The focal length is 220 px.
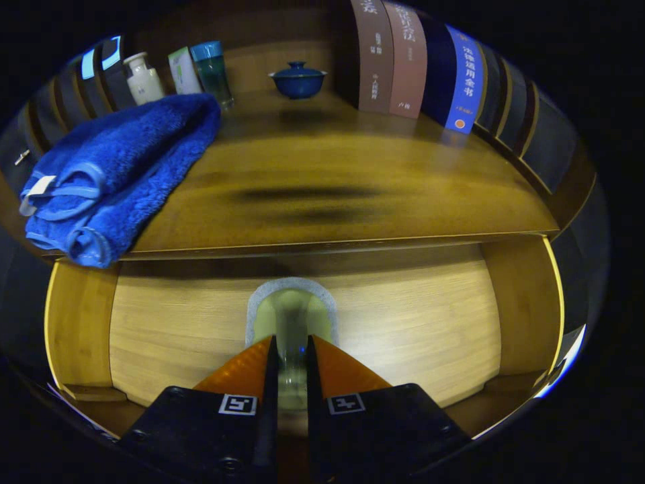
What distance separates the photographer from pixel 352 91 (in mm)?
200

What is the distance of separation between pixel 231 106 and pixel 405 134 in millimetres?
217

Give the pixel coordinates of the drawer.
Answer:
(180, 329)

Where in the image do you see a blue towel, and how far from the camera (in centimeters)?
(117,171), 7.3 centimeters

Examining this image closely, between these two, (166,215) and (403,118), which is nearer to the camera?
(166,215)

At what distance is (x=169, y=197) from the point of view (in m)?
0.12

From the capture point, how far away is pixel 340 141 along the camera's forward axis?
15.6 centimetres

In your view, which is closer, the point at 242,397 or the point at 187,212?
the point at 242,397

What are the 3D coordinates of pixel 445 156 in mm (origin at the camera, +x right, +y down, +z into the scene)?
(109, -85, 157)

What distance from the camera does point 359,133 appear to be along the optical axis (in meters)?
0.17

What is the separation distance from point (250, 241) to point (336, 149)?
10.2 centimetres

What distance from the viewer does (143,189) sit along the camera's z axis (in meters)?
0.10

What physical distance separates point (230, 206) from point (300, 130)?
107 mm

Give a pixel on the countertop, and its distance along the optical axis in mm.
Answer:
(328, 194), 121 mm

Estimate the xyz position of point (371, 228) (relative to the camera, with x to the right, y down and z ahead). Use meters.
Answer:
(0.024, -0.008, 0.108)

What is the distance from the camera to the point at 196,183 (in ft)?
0.41

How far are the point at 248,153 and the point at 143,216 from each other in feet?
0.30

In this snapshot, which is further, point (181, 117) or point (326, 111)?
point (326, 111)

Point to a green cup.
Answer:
[291,312]

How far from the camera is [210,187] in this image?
0.403 feet

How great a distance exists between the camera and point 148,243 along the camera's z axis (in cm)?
9.7
